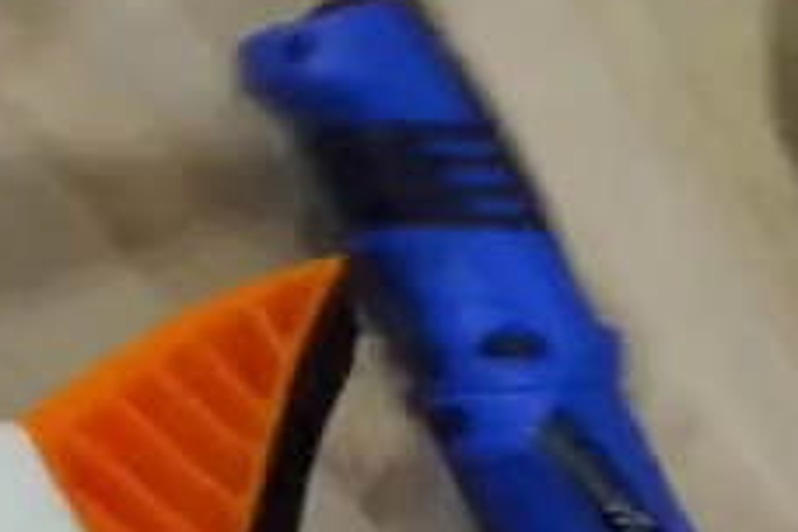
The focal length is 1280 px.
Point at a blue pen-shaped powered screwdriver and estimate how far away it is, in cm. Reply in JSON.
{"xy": [509, 351], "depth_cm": 30.0}
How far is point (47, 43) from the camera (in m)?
0.28
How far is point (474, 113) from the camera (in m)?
0.29
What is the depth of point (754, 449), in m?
0.39
